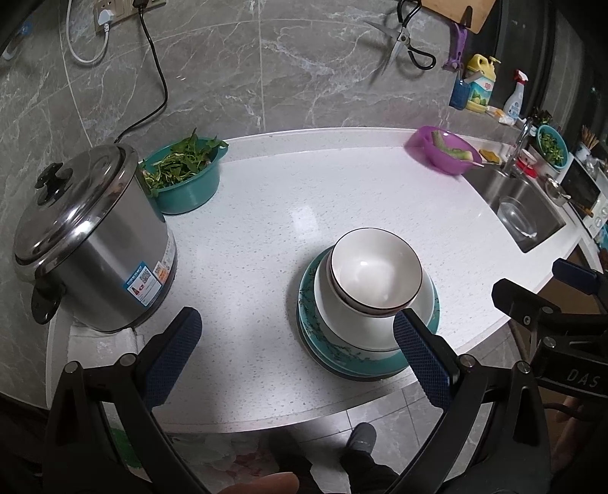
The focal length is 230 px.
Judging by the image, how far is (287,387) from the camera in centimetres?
31.7

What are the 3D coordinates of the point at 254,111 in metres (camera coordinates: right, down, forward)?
(-0.118, -0.376, 0.566)

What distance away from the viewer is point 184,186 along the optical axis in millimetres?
468

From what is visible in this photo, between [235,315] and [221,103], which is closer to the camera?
[235,315]

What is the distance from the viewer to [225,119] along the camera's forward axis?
56.0 cm

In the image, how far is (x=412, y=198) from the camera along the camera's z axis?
57.7cm

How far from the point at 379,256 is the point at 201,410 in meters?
0.387

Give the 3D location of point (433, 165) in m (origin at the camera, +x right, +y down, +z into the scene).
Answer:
(0.474, -0.284, 0.691)

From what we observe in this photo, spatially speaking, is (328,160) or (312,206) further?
(328,160)

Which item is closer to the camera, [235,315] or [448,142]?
[235,315]

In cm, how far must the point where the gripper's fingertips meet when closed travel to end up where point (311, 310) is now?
23.3

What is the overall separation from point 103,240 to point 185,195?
27.6 cm

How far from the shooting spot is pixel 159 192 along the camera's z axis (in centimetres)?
44.8

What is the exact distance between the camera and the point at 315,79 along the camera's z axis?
1.722 ft

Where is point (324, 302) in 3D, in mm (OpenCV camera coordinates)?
(37, 75, 311)

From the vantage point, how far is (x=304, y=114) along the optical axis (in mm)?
610

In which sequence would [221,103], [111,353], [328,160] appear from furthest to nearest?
1. [328,160]
2. [221,103]
3. [111,353]

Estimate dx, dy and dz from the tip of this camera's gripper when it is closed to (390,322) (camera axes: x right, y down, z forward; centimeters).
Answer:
(13.0, 7.1, 17.0)

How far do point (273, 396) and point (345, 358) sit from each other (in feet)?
0.415

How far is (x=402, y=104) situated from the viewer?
24.65 inches

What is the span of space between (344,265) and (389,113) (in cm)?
61.0

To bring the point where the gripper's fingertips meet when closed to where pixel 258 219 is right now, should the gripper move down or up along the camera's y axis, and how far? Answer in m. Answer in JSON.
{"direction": "up", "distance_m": 0.098}

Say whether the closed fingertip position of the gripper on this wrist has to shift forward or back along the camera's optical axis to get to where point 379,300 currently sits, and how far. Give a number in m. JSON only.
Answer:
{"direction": "forward", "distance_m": 0.212}

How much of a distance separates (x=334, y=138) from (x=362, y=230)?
46.0 cm

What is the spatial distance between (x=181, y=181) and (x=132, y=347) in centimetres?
37.9

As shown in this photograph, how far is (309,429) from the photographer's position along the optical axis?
101.5 centimetres

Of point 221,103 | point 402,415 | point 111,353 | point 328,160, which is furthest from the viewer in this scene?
point 402,415
